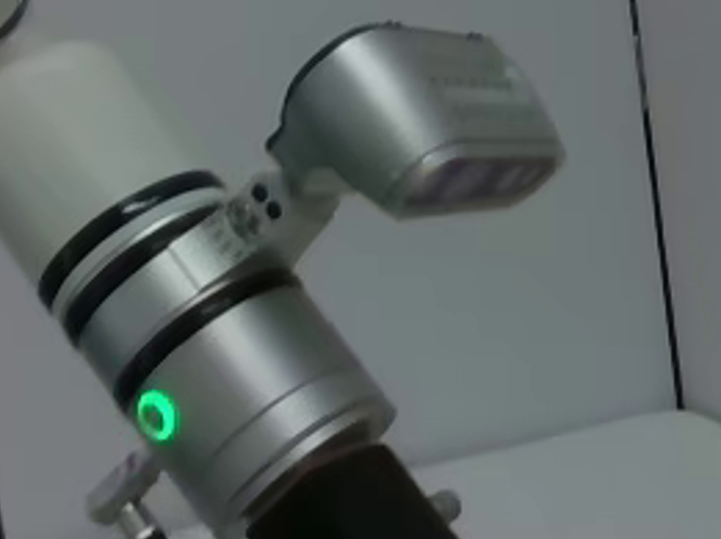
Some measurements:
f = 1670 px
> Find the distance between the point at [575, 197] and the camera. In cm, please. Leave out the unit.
99.1
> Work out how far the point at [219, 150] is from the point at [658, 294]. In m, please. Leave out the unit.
0.288
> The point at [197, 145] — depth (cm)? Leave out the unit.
91.8
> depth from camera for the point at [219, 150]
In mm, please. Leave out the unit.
921
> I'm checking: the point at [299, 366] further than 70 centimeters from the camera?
No
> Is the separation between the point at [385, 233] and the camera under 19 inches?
No
